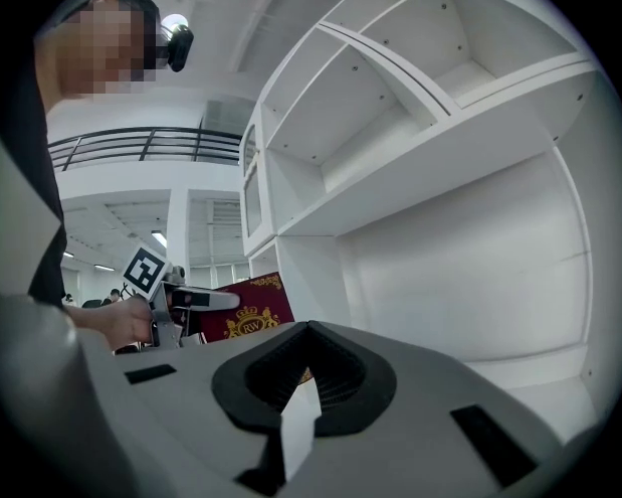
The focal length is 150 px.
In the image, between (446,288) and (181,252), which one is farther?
(181,252)

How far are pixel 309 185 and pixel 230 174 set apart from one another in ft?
6.316

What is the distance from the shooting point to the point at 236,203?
7.938 ft

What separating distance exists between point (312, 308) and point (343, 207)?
28.0 cm

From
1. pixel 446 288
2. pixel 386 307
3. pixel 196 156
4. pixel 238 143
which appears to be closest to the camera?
pixel 446 288

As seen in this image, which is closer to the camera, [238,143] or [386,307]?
[386,307]

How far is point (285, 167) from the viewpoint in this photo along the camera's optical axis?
1.579ft

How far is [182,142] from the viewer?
1701mm

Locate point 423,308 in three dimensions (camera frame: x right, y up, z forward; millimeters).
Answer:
(317, -168, 358)

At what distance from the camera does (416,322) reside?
1.217ft

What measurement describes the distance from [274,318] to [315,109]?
0.533m

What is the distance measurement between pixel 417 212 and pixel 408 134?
22.5cm

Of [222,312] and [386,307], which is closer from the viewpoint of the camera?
[222,312]

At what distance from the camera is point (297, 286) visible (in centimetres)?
40.0

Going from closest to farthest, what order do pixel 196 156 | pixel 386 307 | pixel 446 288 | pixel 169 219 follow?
pixel 446 288 → pixel 386 307 → pixel 169 219 → pixel 196 156

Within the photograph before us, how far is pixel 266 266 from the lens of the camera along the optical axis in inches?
25.10

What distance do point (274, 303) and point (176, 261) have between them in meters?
1.673

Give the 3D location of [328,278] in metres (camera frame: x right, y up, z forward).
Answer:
(0.054, -0.092, 0.470)

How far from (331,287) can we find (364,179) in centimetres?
34.8

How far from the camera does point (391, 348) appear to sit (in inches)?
2.57

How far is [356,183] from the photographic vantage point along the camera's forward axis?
0.209 m

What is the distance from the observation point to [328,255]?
494mm

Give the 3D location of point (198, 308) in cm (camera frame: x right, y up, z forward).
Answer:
(-17.2, -9.2, 19.3)
